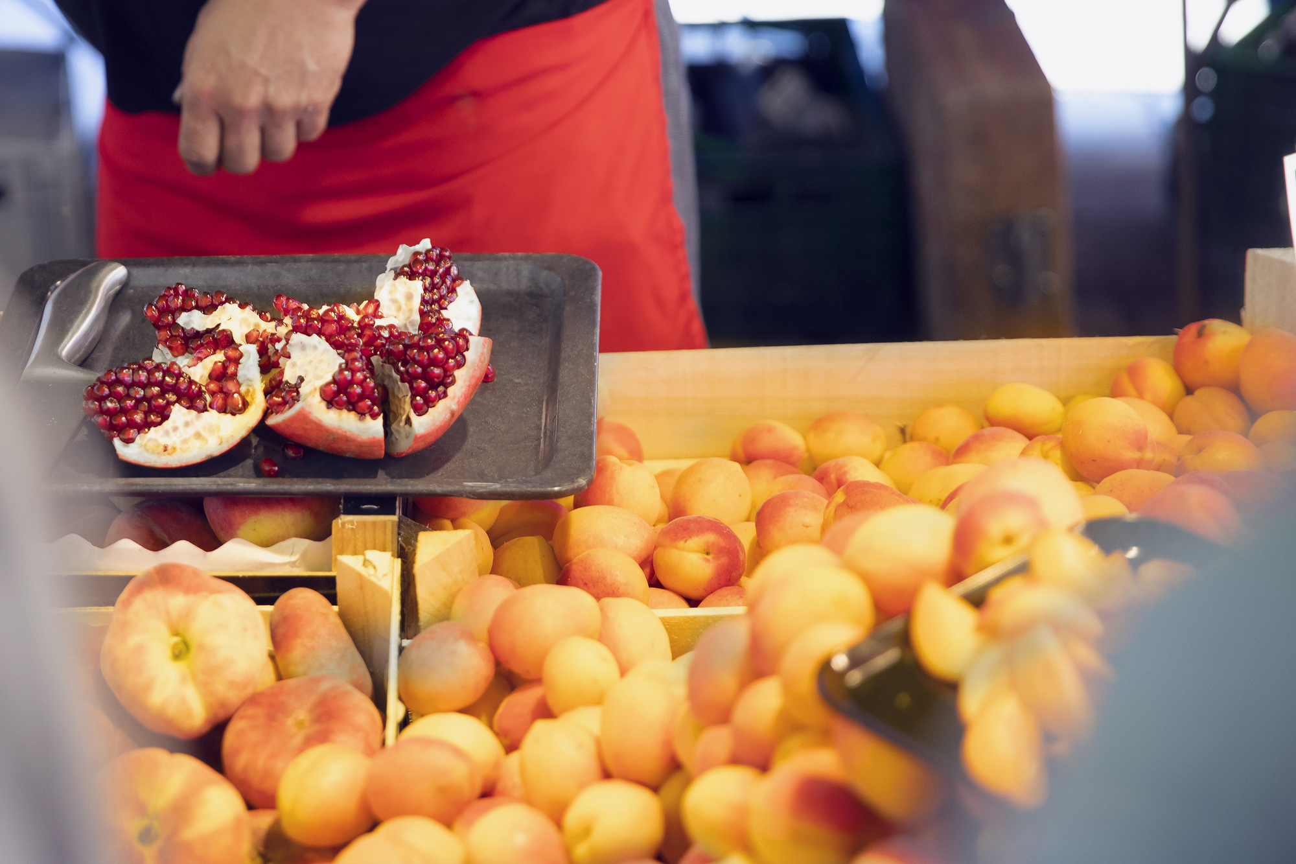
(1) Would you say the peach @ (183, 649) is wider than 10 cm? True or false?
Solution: False
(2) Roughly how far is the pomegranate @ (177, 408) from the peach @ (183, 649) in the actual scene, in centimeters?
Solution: 16.8 cm
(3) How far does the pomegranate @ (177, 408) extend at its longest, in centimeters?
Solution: 8.8 cm
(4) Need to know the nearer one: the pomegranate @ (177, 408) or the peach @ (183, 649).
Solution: The peach
